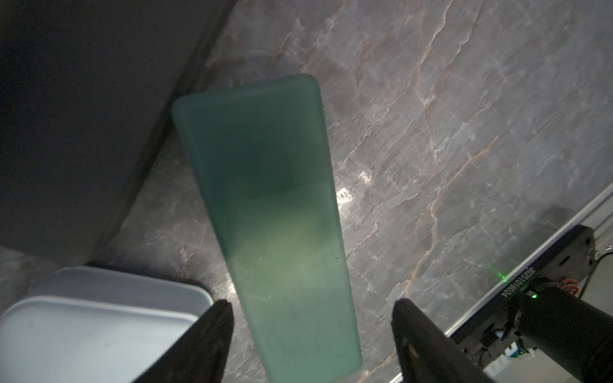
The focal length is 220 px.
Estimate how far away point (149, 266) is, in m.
0.133
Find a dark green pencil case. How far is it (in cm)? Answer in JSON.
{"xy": [265, 199], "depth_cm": 11.3}
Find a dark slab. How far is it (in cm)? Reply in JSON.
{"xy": [82, 116], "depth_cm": 9.1}
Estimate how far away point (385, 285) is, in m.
0.185
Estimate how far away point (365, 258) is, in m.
0.173
